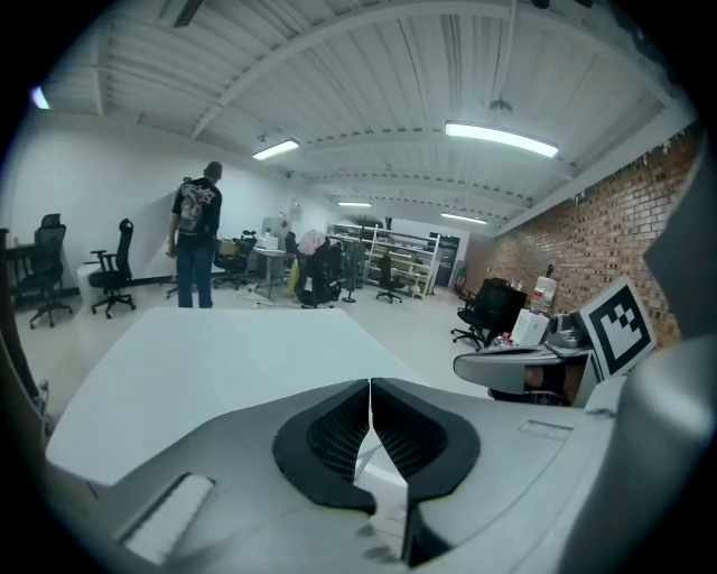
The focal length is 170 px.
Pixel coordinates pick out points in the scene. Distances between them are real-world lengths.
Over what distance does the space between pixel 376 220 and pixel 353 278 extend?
2.749 m

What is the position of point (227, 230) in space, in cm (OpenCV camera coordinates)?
(-282.7, -124.6, 291.9)

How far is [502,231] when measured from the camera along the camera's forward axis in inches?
142.36

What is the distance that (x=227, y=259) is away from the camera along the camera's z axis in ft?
8.233

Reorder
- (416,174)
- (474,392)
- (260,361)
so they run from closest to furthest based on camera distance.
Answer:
(260,361)
(474,392)
(416,174)

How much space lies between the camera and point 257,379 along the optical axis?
0.308 meters

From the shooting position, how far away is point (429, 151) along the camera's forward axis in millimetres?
2181

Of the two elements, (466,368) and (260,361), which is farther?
(260,361)

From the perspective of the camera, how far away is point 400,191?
4.008 meters

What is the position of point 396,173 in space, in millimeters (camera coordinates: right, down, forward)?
(719, -2478, 3160)

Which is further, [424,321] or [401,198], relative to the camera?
[401,198]

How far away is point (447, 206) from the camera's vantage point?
4175 mm

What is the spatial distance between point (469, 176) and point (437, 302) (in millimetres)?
3433

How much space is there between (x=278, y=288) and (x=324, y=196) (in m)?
3.496

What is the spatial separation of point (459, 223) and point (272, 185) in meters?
5.044

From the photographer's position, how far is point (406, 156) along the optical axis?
2478 mm

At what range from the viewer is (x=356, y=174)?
356.6 centimetres

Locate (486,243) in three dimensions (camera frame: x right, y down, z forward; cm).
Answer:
(362.7, -133.1, 420.5)

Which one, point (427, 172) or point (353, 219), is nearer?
point (427, 172)

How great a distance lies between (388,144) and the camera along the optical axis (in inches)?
79.00

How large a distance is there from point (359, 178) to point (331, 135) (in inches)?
60.39

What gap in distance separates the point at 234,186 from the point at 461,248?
239.16 inches

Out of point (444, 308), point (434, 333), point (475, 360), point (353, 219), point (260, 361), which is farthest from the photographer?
point (353, 219)
